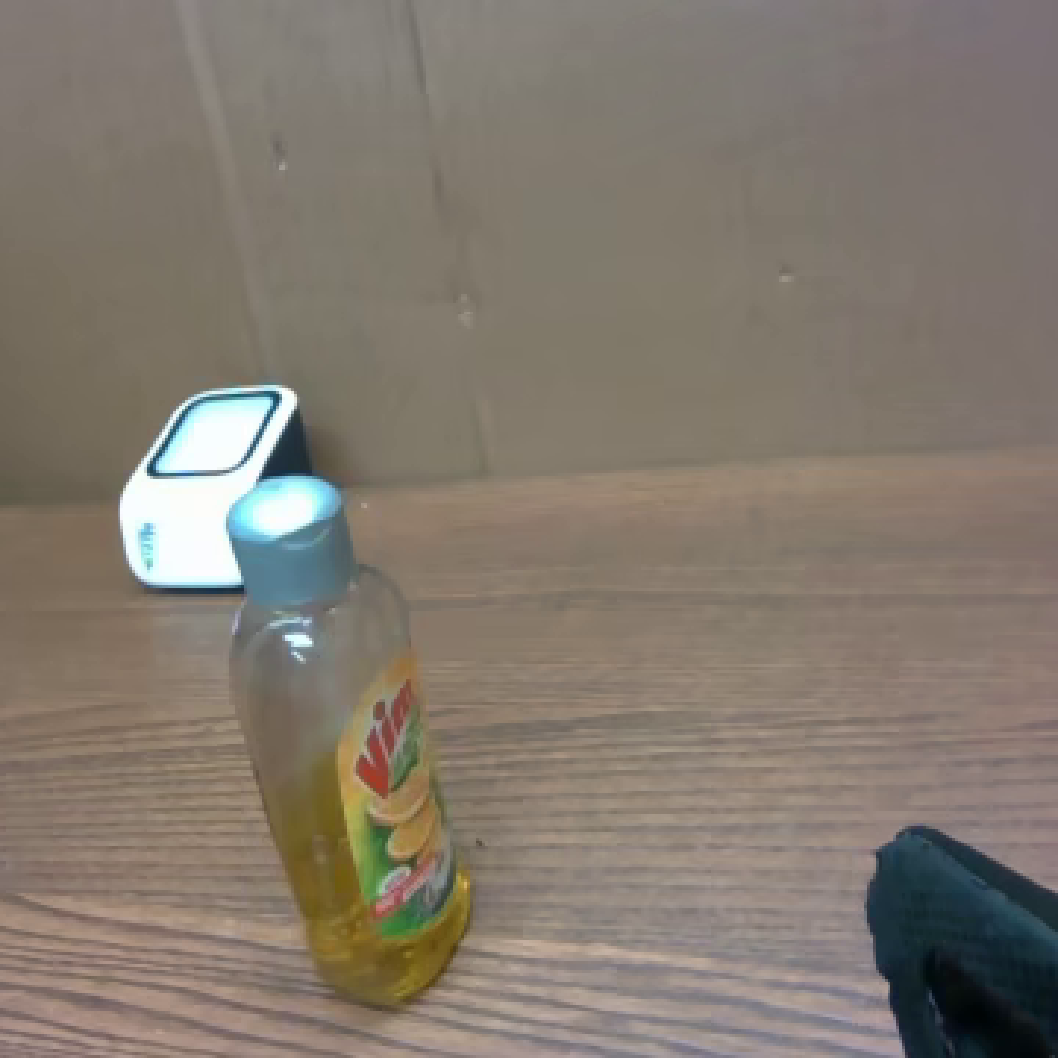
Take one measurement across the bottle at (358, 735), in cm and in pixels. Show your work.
True size ≈ 4.8 cm
Edge pixels: (254, 760), (420, 721)
Apparent size = √((420 − 254)² + (760 − 721)²) = 171 px
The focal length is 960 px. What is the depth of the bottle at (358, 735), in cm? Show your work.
Depth = focal length × true size / apparent size = 960 × 4.8 / 171 = 26.9 cm
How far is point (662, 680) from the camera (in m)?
0.417
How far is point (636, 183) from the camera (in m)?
0.545
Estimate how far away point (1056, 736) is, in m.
0.344
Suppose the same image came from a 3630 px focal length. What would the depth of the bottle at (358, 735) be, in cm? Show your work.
Depth = focal length × true size / apparent size = 3630 × 4.8 / 171 = 101.9 cm
